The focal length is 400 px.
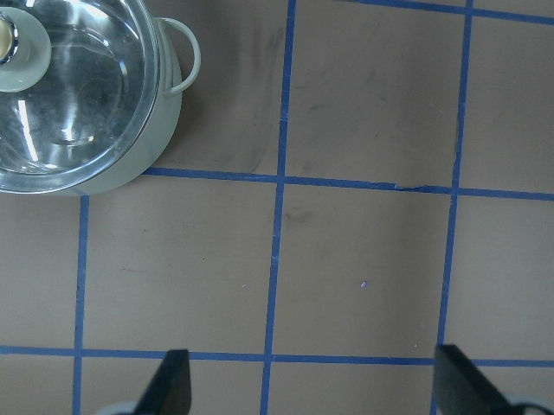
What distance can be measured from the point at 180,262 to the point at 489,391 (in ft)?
1.462

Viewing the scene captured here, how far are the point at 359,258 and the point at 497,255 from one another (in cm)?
19.4

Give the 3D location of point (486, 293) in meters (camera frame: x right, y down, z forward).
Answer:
(0.282, 0.123, 0.553)

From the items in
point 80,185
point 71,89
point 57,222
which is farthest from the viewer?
point 57,222

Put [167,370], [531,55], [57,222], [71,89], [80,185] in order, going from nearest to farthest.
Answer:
1. [167,370]
2. [80,185]
3. [71,89]
4. [57,222]
5. [531,55]

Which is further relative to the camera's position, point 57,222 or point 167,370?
point 57,222

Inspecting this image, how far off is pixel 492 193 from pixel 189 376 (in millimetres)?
518

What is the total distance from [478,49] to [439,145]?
13.7 centimetres

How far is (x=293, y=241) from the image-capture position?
525 millimetres

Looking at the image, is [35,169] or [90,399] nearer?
[35,169]

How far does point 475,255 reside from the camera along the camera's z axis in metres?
0.548

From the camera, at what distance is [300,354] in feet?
1.758

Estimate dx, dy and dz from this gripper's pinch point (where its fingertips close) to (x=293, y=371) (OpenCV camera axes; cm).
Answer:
(0.4, 16.4, 37.7)

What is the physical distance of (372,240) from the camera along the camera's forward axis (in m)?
0.534

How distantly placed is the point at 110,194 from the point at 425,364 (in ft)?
1.568

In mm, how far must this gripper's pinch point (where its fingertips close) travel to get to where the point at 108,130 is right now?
334

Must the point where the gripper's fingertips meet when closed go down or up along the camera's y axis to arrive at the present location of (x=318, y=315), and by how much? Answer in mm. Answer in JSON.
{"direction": "down", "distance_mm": 87}

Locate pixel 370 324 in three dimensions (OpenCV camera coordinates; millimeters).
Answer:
(120, 162, 541)

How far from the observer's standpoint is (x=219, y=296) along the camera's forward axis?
1.711ft

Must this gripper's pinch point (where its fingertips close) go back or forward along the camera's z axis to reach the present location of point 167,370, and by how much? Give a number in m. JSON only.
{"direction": "back", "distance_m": 0.034}

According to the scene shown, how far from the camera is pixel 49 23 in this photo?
41.2 centimetres

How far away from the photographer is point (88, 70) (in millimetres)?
410

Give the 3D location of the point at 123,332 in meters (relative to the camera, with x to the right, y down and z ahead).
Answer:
(-0.205, 0.165, 0.514)

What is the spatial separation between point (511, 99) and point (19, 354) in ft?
2.379

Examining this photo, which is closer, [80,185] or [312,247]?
[80,185]

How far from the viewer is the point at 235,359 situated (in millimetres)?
529

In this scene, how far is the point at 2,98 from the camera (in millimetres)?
378
